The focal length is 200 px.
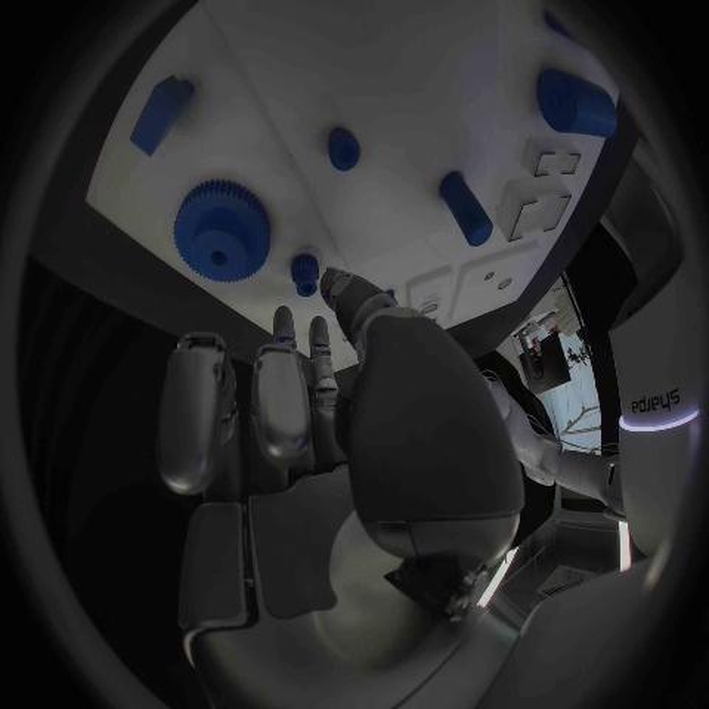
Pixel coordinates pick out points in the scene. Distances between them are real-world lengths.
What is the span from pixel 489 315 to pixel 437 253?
25.9cm

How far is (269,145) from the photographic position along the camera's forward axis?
0.073 metres

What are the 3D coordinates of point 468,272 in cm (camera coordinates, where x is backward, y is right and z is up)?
(-19.3, 13.3, 7.5)

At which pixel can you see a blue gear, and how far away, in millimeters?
(217, 229), 83 millimeters

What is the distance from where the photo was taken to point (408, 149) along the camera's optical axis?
3.09 inches

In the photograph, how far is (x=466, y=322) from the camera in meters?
0.341

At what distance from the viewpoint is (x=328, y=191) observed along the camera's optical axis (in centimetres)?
9.2

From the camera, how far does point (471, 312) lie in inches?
11.67

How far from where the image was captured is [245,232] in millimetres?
98

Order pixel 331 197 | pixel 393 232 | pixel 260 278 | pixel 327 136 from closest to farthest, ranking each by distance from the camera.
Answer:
pixel 327 136
pixel 331 197
pixel 393 232
pixel 260 278

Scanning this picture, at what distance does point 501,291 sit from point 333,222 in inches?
10.85

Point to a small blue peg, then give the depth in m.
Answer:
(305,272), 0.138 m

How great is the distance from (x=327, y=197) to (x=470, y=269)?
0.575ft

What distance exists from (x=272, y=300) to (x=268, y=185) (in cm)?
9.6

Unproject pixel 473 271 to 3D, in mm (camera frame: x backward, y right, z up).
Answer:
(-191, 139, 77)

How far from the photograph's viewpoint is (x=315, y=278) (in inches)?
5.62

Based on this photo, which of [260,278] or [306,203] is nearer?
[306,203]

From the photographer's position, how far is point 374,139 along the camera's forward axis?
2.86 inches

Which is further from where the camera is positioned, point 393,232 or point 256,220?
point 393,232
